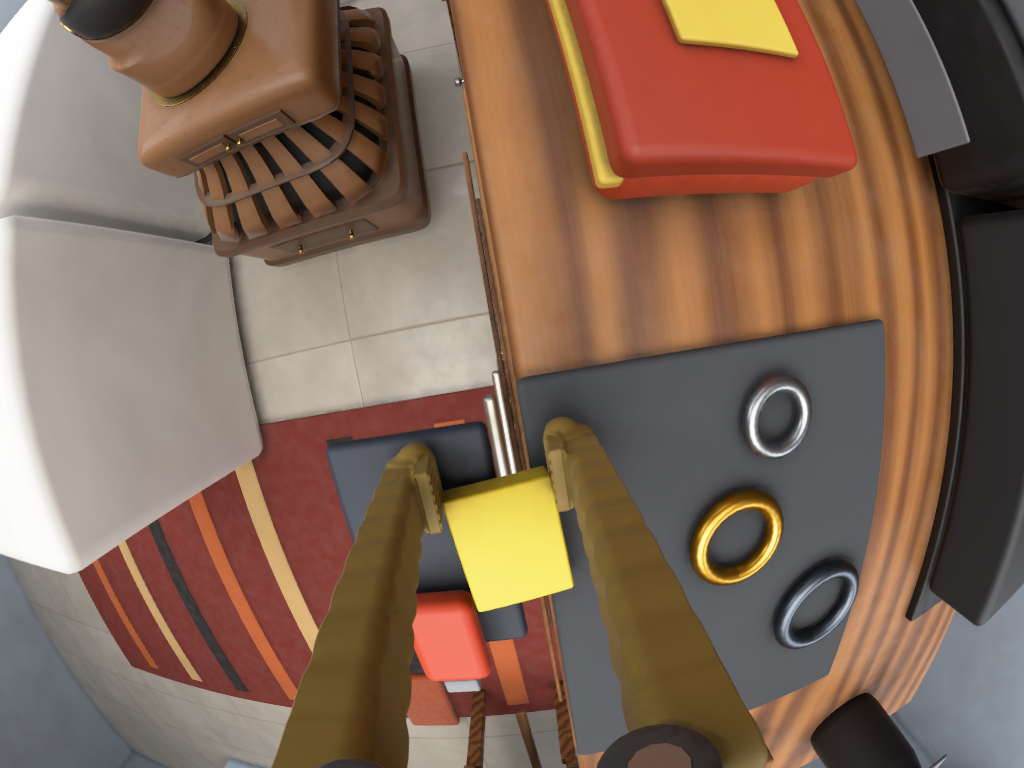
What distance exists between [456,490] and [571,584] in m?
0.091

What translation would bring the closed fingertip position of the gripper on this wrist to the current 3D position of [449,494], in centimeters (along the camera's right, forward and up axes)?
(-2.3, -0.5, -1.4)

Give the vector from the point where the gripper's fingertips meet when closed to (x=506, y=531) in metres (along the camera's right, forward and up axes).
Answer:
(0.008, -0.007, -0.034)

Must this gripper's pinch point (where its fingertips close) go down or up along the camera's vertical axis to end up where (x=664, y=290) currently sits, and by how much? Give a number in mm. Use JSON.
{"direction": "up", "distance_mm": 101}

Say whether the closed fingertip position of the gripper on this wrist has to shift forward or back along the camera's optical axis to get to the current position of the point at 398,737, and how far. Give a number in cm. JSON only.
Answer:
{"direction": "back", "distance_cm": 16.2}

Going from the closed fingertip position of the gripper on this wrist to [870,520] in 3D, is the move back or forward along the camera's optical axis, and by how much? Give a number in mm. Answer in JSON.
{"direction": "forward", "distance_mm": 23}

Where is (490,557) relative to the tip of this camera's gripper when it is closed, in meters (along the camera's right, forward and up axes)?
(-0.001, -0.006, -0.050)

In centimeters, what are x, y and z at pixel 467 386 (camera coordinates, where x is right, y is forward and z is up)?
(-12.7, 120.4, -0.7)

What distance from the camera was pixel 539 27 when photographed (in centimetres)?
20.3

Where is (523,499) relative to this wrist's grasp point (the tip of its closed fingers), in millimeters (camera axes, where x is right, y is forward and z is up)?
(17, -8, -15)

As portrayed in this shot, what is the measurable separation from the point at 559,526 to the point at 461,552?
0.185 feet

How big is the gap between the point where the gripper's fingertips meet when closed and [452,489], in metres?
0.026

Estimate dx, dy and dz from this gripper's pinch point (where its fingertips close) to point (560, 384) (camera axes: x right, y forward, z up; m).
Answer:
(0.037, 0.004, 0.046)

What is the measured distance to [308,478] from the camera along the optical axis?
1.232m

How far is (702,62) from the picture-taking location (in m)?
0.140

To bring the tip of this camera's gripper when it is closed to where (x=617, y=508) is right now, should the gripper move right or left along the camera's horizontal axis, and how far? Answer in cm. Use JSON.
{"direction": "right", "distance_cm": 4.4}

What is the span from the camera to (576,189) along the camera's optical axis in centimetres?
22.3

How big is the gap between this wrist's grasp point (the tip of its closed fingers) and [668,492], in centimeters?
11.0

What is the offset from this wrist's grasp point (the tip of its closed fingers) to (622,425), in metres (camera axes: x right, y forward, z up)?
(0.074, 0.008, 0.023)

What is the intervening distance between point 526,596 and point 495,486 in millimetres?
74
